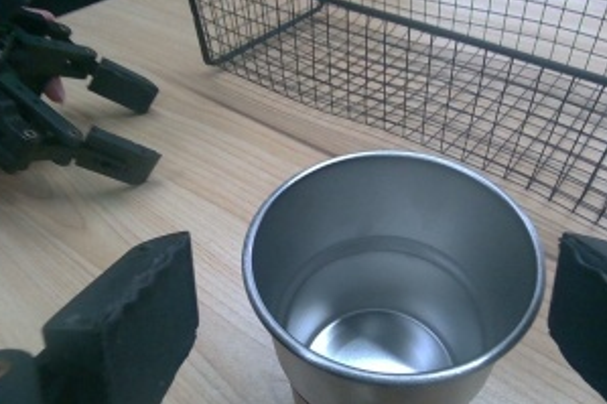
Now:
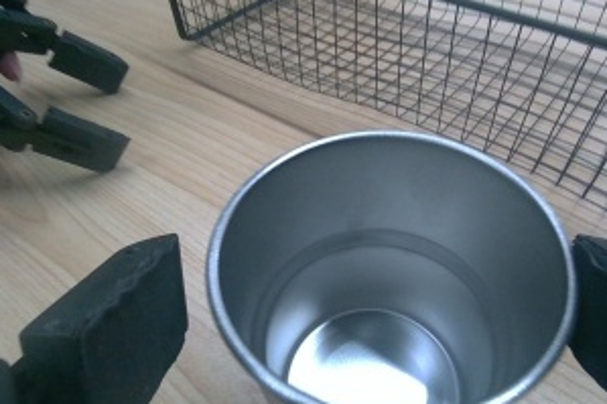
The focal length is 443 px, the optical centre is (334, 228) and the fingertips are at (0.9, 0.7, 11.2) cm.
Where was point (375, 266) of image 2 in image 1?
[381, 269]
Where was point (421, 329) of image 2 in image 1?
[420, 326]
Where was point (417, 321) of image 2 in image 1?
[416, 319]
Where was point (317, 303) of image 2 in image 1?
[330, 302]
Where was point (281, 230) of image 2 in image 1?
[299, 234]
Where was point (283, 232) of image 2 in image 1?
[302, 237]
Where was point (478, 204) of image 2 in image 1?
[468, 212]
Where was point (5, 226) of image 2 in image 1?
[49, 232]
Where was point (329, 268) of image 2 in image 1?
[341, 271]
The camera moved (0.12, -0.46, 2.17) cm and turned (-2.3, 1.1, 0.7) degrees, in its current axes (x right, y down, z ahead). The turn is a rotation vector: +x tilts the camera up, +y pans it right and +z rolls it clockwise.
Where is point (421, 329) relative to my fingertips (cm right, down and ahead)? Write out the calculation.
Same point in image 1: (420, 326)
Lens distortion: small
With the camera's turn undone = (420, 326) rotated by (2.3, -1.1, -0.7) degrees = (412, 306)
Shift in y = 306 - 329 = -23 px
Pixels from centre = 306 - 228 = 78 px
Depth = (focal length * move down - pixels from centre * move ahead) / shift = (443 * (-0.46) - 78 * 2.17) / (-23) = (-203.78 - 169.26) / (-23) = -373.04 / (-23) = 16.2 cm
Right of the camera = (x - centre x) * depth / focal length = (421 - 334) * 16.2 / 443 = 3.2 cm
Down from the camera = (y - centre y) * depth / focal length = (329 - 228) * 16.2 / 443 = 3.7 cm
From the fingertips = (right, down, depth) - fingertips = (3.2, 3.7, 16.2) - (0.9, 0.7, 11.2) = (2.3, 3.0, 5.0) cm
Would closing now pinch that exact spot? no
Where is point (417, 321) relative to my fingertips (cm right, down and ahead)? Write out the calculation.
Same point in image 1: (416, 319)
Lens distortion: small
With the camera's turn undone = (416, 319) rotated by (2.3, -1.1, -0.7) degrees = (408, 299)
Shift in y = 299 - 321 = -22 px
Pixels from centre = 299 - 228 = 71 px
Depth = (focal length * move down - pixels from centre * move ahead) / shift = (443 * (-0.46) - 71 * 2.17) / (-22) = (-203.78 - 154.07) / (-22) = -357.85 / (-22) = 16.3 cm
Right of the camera = (x - centre x) * depth / focal length = (417 - 334) * 16.3 / 443 = 3.1 cm
Down from the camera = (y - centre y) * depth / focal length = (321 - 228) * 16.3 / 443 = 3.4 cm
From the fingertips = (right, down, depth) - fingertips = (3.1, 3.4, 16.3) - (0.9, 0.7, 11.2) = (2.2, 2.7, 5.1) cm
Would closing now pinch that exact spot? no
